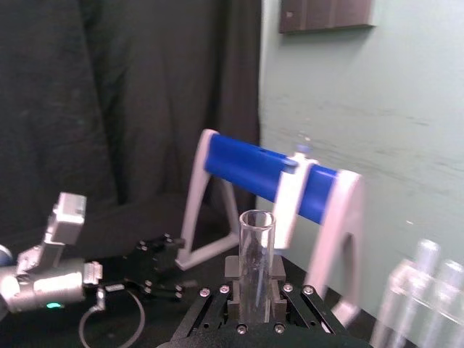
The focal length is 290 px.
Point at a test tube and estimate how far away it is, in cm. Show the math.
Location: (257, 222)
Edge pixels: (239, 266), (271, 266)
Size in the image = 271 − 239 = 32 px
True size ≈ 1.5 cm
Distance = focal length × true size / size in the image = 290 × 1.5 / 32 = 13.6 cm
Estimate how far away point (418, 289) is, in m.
0.290
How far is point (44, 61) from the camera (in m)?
0.602
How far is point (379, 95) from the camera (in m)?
0.664
